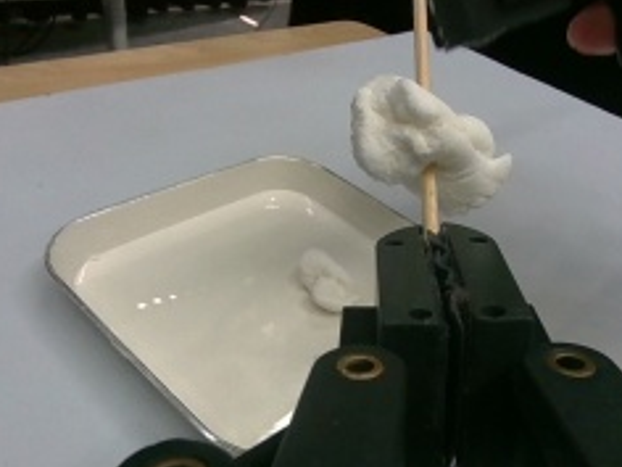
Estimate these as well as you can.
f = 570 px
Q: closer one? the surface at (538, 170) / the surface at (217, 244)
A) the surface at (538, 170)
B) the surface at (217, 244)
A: B)
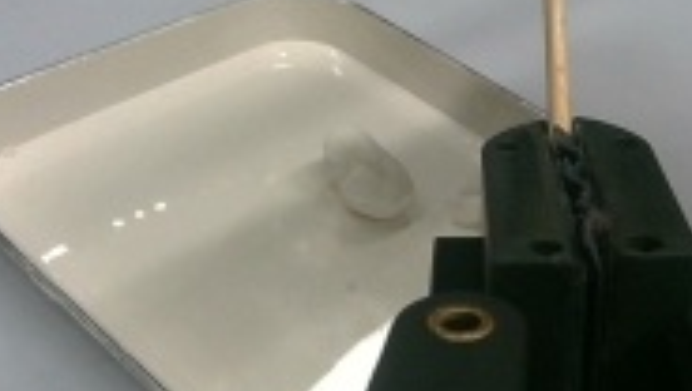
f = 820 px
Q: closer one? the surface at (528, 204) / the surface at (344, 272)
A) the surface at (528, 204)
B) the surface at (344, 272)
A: A)
